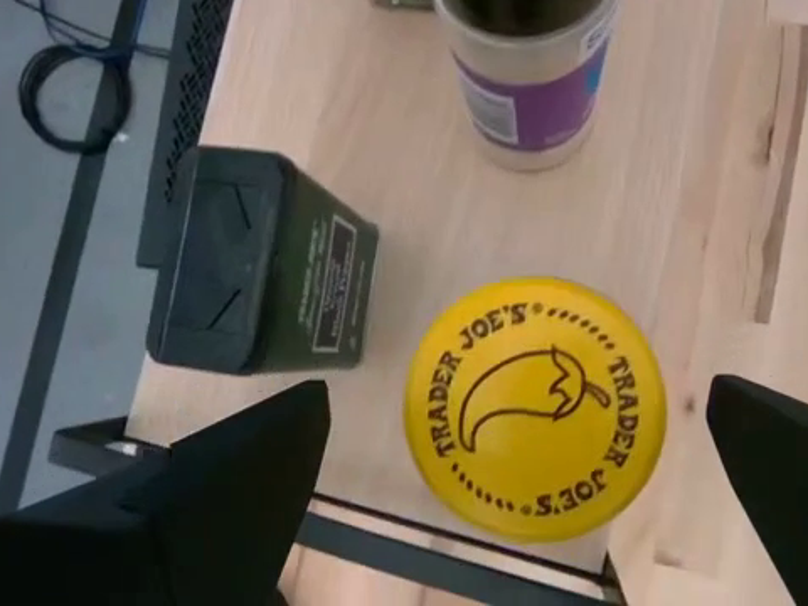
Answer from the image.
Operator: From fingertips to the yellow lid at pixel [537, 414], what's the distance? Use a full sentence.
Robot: The gap between the jaw tips and the yellow lid at pixel [537, 414] is about 1.5 cm.
